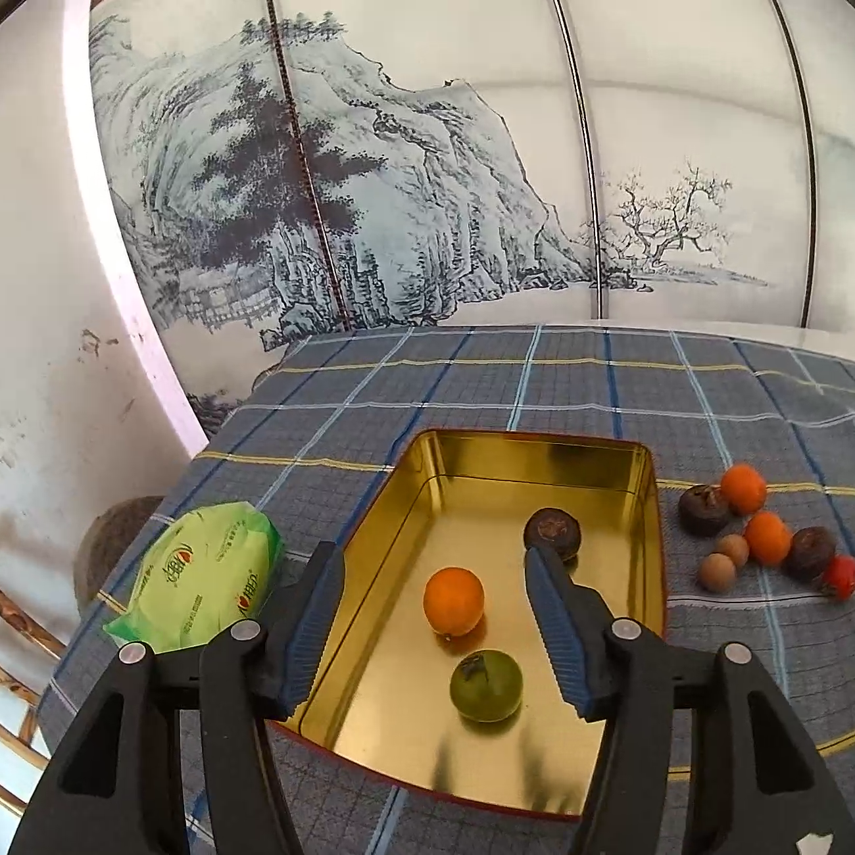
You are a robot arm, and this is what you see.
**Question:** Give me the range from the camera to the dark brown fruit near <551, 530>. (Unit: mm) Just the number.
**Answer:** 246

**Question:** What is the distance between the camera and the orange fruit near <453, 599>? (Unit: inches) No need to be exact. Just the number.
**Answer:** 8

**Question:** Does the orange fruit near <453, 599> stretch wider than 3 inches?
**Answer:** No

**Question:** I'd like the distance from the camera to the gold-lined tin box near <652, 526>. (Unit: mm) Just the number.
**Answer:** 218

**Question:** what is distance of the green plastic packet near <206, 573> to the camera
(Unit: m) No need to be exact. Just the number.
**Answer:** 0.23

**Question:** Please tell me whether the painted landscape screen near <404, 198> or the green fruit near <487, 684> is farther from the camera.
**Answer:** painted landscape screen

